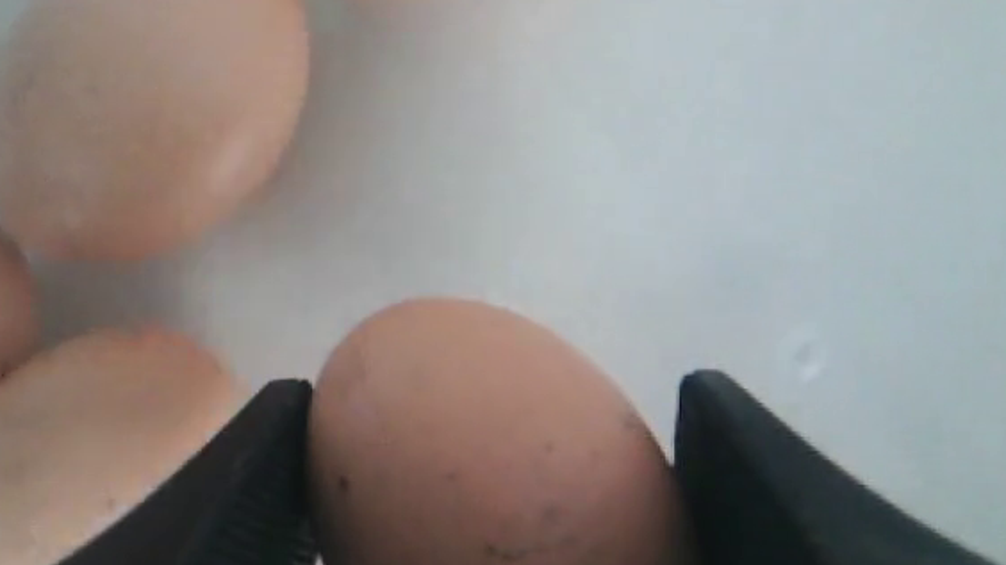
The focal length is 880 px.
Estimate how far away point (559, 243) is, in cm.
16.4
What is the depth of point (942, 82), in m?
0.15
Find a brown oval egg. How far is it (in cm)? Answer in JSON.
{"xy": [500, 515], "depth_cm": 8.1}
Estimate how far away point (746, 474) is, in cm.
8.8
